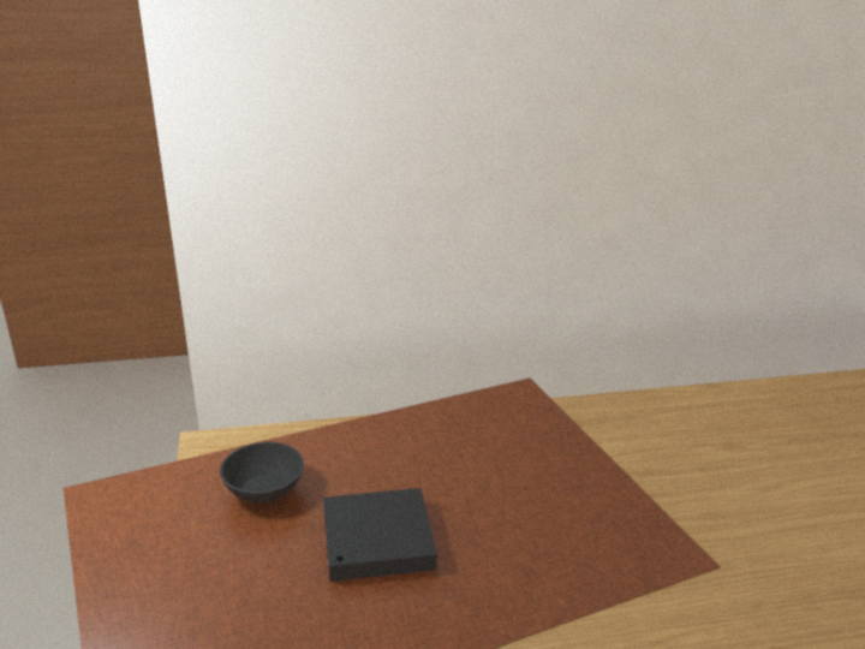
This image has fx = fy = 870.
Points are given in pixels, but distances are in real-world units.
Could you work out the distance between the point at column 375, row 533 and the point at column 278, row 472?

Roughly 170 mm

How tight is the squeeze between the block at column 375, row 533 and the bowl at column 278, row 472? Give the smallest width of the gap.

Roughly 36 mm

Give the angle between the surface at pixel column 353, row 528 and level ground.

Roughly 0 deg

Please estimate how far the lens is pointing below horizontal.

Roughly 29 deg

